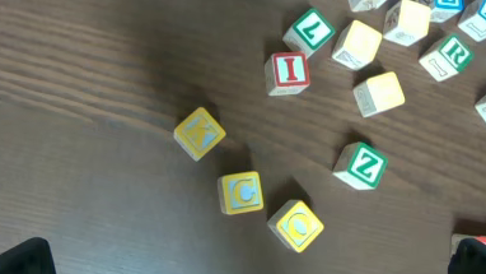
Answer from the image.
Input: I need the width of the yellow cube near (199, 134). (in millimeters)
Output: 32 mm
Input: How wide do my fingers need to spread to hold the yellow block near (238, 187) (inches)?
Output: 1.3 in
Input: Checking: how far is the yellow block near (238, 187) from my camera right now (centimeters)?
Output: 32.3 cm
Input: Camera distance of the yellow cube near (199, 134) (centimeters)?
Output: 32.5 cm
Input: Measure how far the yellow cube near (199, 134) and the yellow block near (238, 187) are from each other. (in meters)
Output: 0.052 m
